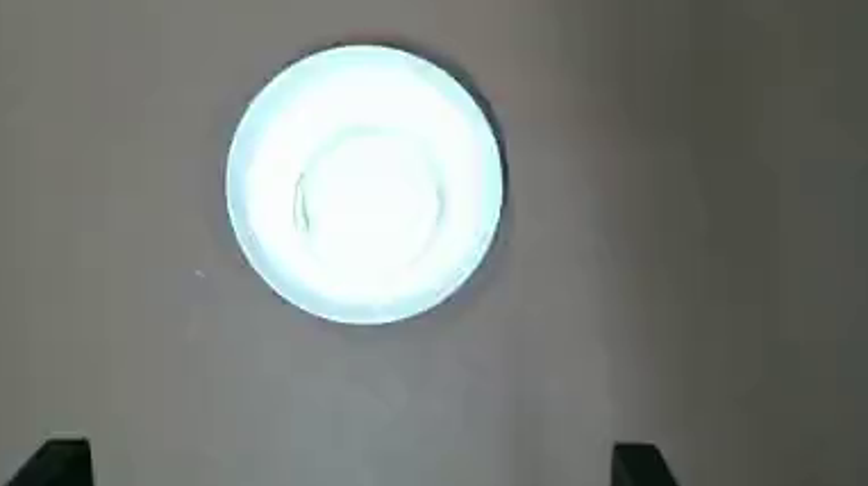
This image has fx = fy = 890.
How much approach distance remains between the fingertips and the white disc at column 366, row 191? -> 0.448 m
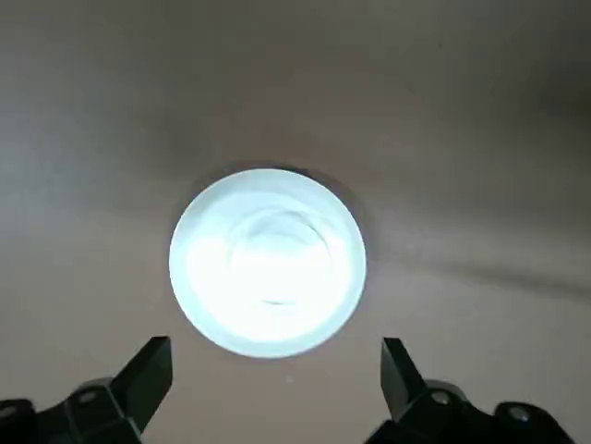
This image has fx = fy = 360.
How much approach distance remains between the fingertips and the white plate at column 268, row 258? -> 0.196 m
